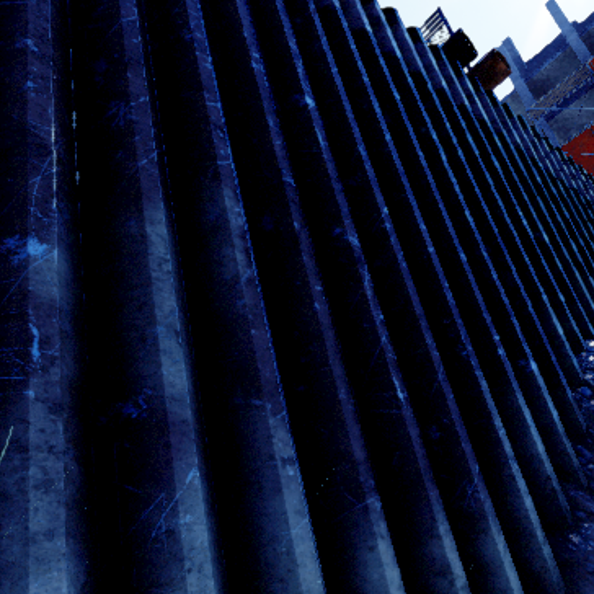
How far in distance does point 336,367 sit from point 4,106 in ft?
6.41

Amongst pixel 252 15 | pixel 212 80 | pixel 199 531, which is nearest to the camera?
pixel 199 531

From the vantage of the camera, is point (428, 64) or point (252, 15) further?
point (428, 64)

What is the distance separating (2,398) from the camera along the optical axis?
1.61m

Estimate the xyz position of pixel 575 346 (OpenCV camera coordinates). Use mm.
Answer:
(2894, 560, 5662)

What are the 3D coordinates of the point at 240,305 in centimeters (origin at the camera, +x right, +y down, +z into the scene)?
(-28, 6, 254)

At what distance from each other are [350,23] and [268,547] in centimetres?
584

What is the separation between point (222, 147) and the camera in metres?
3.11

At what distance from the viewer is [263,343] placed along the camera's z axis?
248cm

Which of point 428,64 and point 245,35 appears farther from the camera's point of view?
point 428,64

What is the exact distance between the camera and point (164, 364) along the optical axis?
2.03m

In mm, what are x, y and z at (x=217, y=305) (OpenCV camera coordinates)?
(-394, 56, 2540)

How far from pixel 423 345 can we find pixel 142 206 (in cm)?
203

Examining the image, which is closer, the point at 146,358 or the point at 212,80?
the point at 146,358

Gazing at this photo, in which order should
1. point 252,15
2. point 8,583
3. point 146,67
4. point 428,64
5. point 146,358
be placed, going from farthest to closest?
point 428,64 → point 252,15 → point 146,67 → point 146,358 → point 8,583

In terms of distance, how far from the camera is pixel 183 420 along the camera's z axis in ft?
6.41

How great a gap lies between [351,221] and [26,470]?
8.85ft

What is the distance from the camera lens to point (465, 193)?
586 centimetres

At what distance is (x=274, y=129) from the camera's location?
3627 mm

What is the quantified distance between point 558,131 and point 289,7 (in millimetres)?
41250

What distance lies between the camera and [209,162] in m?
3.00

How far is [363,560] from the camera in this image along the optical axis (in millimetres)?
2247

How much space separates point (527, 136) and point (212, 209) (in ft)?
26.8
